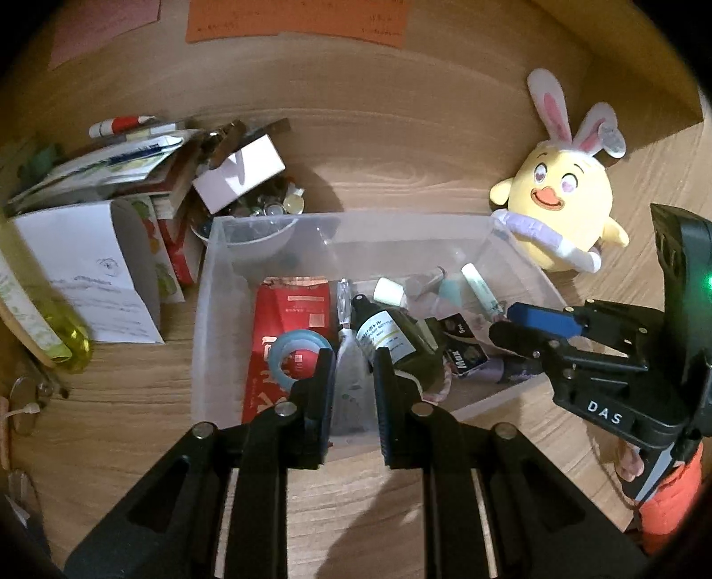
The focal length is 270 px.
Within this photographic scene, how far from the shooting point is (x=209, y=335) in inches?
4.69

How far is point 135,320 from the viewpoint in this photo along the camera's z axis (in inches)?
6.29

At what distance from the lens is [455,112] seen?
0.261 meters

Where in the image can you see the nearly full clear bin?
[214, 285]

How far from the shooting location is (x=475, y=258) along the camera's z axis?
0.278 meters

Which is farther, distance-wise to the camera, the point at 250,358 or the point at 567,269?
the point at 567,269

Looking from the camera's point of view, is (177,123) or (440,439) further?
(177,123)

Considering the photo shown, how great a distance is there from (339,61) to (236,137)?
12.7 cm

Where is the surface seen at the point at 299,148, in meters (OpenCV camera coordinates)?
(-0.059, -0.146, 0.255)

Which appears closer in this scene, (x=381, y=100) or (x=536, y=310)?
(x=536, y=310)

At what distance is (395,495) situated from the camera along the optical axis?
0.457 ft

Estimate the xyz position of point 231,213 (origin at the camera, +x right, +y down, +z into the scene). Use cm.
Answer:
(-10.2, -6.1, 20.2)

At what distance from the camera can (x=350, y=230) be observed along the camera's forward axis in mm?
211

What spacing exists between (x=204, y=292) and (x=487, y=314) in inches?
9.60

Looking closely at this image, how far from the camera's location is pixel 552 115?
23.7 centimetres

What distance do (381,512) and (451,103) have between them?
0.387 m

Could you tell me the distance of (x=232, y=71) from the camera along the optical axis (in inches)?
6.76

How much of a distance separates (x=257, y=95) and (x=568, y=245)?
36.4cm
